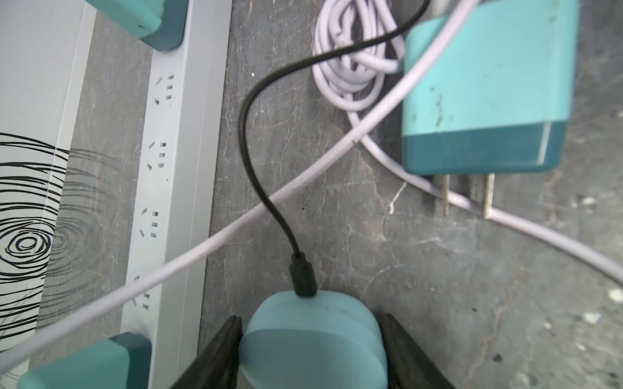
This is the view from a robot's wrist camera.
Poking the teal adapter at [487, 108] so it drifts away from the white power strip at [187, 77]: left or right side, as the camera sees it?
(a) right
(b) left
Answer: b
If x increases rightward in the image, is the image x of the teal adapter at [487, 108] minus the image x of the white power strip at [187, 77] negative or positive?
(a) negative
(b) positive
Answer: b
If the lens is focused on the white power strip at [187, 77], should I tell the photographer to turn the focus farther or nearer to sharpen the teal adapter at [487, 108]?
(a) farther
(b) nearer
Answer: b
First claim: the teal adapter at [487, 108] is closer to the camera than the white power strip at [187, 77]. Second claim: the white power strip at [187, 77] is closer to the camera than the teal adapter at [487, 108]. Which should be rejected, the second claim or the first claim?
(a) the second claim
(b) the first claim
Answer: a
